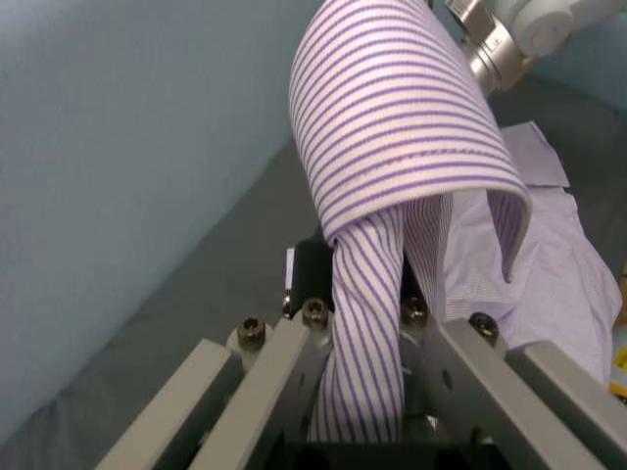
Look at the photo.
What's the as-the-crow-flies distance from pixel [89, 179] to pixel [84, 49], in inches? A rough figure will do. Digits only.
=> 5
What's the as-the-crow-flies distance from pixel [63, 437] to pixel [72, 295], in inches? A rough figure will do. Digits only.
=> 6
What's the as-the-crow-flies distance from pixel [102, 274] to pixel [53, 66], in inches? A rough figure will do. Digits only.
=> 9
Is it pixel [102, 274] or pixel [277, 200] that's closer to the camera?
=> pixel [102, 274]
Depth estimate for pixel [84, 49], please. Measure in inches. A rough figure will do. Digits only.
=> 16
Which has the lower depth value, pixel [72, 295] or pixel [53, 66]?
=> pixel [53, 66]
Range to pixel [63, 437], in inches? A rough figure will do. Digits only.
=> 17
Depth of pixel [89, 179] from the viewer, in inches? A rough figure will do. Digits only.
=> 18
